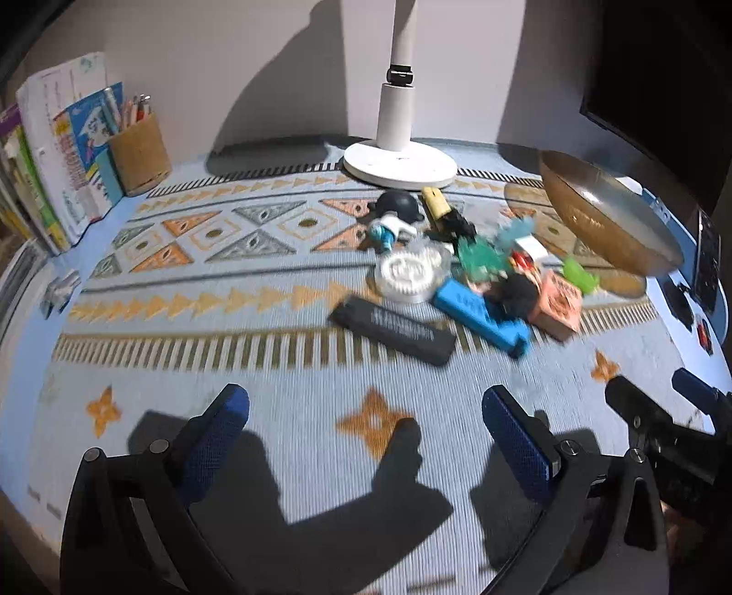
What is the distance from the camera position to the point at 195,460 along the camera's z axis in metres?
0.06

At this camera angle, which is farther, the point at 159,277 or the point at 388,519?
the point at 159,277

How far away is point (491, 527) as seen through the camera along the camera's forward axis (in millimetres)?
107

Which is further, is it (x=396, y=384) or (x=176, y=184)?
(x=176, y=184)

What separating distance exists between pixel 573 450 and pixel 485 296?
15.0 centimetres

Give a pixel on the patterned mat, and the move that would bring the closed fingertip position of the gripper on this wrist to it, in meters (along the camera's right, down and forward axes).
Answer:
(256, 366), offset (-0.067, 0.004, 0.036)

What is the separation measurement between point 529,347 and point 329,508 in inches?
6.79

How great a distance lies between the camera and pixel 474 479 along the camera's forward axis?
127mm

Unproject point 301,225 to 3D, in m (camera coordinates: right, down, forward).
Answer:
(-0.060, -0.077, 0.260)

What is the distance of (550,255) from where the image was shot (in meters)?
0.26

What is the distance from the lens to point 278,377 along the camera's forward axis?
163 millimetres

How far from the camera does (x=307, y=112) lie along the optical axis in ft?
1.19

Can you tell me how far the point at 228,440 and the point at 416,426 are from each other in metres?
0.10

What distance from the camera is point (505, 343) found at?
0.575ft

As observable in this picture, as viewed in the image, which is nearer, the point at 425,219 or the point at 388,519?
the point at 388,519

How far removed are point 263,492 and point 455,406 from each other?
0.12 meters

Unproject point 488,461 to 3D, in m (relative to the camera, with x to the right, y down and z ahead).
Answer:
(0.073, 0.090, 0.133)

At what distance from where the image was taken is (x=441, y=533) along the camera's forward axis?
0.11 m
